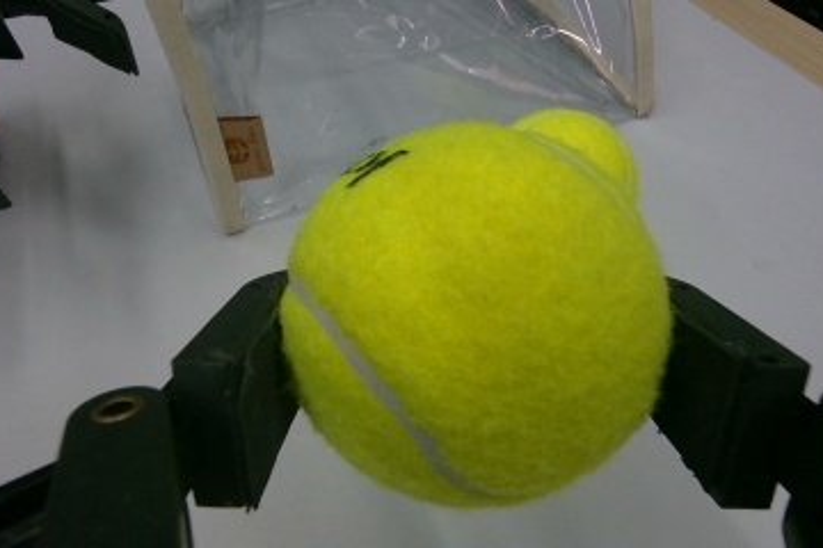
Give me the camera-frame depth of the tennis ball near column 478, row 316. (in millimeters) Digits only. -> 64
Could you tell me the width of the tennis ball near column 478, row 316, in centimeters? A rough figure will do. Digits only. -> 6
